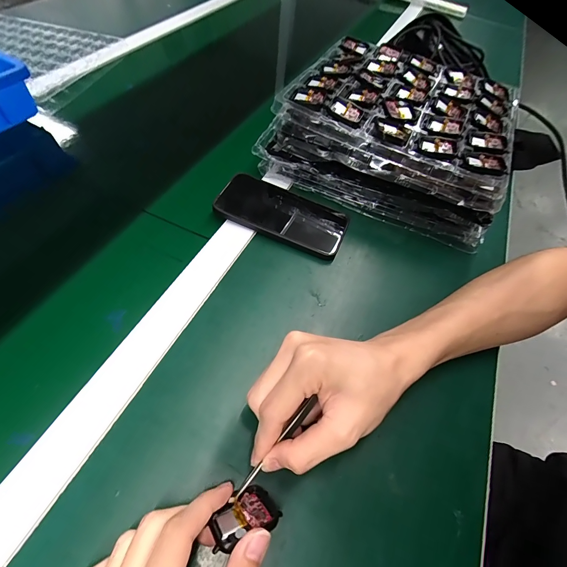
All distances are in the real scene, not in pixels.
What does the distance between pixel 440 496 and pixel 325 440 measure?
0.12 meters

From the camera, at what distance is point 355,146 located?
0.36 metres

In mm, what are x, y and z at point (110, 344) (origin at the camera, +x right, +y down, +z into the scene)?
(-765, 270, 1370)

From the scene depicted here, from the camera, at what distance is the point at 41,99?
499 mm

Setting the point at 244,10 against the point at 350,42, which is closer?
the point at 350,42

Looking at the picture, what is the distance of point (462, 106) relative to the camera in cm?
41.3

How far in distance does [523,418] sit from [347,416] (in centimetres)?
119.0

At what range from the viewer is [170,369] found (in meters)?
0.28

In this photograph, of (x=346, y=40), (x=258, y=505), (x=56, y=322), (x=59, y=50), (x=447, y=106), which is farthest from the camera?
(x=56, y=322)

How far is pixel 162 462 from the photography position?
244 millimetres

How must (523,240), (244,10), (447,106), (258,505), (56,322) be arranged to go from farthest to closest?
(523,240)
(56,322)
(244,10)
(447,106)
(258,505)

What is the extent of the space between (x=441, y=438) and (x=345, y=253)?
0.21m

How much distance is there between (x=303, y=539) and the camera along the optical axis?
228mm

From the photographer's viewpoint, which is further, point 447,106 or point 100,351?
point 100,351

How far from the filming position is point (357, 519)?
0.24m

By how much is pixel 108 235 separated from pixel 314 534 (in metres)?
1.32

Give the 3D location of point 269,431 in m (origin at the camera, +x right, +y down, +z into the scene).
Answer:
(-0.010, 0.104, 0.219)

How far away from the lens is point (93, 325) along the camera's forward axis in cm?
132.4

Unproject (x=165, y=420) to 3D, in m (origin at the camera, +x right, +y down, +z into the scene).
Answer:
(-0.098, 0.114, 0.258)

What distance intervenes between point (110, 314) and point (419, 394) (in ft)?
4.51

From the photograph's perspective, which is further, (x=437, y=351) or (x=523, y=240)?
(x=523, y=240)

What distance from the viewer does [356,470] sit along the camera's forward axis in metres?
0.25

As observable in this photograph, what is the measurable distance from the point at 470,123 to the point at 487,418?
0.34 metres
